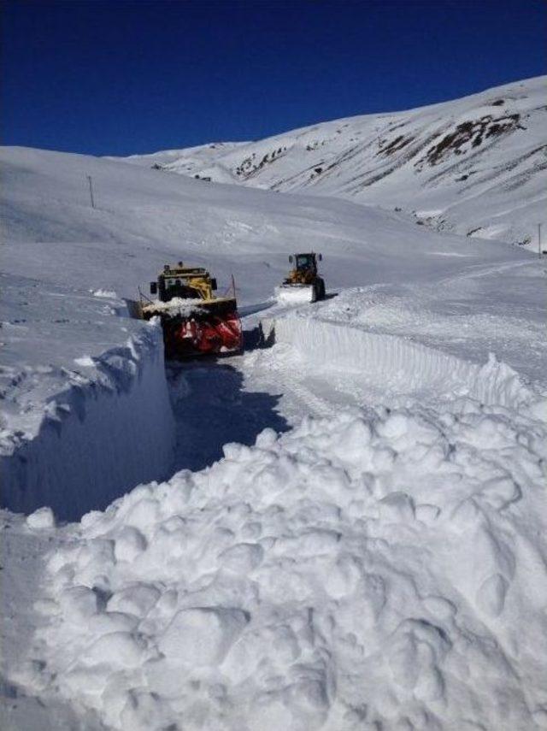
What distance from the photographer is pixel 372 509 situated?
11.5 feet

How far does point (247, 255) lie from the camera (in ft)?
119

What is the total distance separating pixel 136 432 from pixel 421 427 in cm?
434

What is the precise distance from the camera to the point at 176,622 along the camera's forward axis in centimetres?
299

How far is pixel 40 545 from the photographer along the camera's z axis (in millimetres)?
3803

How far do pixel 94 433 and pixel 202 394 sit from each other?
6065 millimetres

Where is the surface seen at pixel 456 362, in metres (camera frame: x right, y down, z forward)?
(2.88, -0.05, 10.07)

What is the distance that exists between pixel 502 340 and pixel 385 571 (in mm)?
9309

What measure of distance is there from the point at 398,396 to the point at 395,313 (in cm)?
531

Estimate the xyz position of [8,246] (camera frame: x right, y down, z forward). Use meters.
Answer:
(-12.05, -5.39, 29.06)

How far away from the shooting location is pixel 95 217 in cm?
3922

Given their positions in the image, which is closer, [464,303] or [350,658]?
[350,658]

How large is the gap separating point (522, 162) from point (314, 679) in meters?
78.0

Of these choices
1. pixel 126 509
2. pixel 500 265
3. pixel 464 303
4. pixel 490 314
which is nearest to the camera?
pixel 126 509

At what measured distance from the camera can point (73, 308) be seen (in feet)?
39.8

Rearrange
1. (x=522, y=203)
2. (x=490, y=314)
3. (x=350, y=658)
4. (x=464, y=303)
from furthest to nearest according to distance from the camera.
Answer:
1. (x=522, y=203)
2. (x=464, y=303)
3. (x=490, y=314)
4. (x=350, y=658)

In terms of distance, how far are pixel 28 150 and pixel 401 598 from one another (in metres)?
63.2

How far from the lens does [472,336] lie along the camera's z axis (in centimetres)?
1227

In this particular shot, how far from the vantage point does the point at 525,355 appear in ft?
33.6

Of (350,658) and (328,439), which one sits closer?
(350,658)

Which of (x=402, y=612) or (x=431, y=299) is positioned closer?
(x=402, y=612)

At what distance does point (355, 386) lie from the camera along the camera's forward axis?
12023 mm

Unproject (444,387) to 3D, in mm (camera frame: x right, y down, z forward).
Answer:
(2675, 349, 10039)
